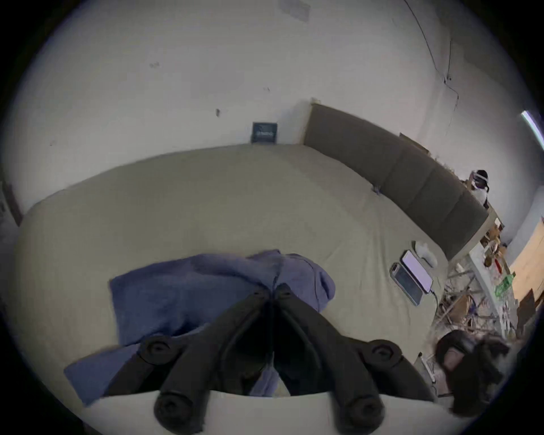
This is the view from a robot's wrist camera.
1. What distance separates the point at (376, 276) from the camera? Spell it out.
thirty-four centimetres
2. Camera distance of the point at (199, 154)? Spell it out.
sixty-five centimetres
3. If you measured from the camera, would the point at (159, 109) or the point at (255, 78) be closer?
the point at (159, 109)
4. Need to know the nearer one: the point at (297, 126) or the point at (334, 193).
the point at (334, 193)
